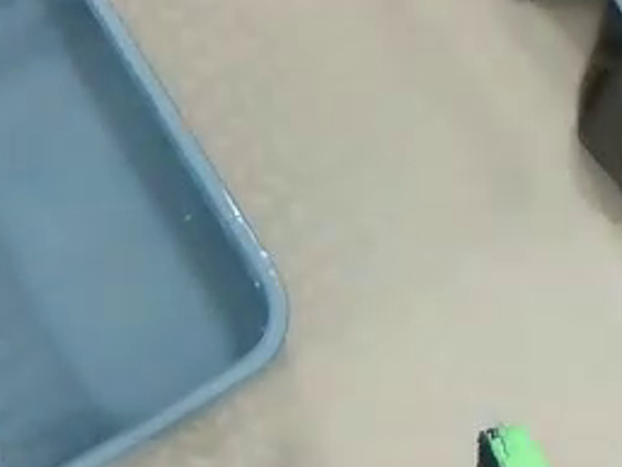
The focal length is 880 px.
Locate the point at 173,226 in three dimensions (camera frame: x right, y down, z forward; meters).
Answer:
(-0.066, -0.003, 0.415)

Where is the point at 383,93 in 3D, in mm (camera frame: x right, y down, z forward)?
(36, -68, 422)

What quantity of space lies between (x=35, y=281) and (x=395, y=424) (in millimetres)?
186

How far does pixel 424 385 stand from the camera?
0.40 metres

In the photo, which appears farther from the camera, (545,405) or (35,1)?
(35,1)

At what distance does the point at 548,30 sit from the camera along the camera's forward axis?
0.42 meters

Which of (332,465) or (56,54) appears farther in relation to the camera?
(56,54)

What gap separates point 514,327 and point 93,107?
0.23 meters

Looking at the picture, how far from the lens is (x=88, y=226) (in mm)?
415

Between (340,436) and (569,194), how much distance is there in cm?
15.8

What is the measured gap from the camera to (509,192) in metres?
0.41

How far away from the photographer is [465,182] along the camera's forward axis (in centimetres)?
41.4

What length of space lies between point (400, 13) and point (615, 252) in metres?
0.16

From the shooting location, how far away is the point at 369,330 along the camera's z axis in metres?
0.41

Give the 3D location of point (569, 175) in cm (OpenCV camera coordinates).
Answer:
(12.6, -2.7, 41.3)

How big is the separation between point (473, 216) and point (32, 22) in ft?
0.80

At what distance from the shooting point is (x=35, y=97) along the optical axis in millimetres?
423

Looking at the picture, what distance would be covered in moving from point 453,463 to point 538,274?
0.317ft

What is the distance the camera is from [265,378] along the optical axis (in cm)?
40.5

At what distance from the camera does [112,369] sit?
1.334 ft
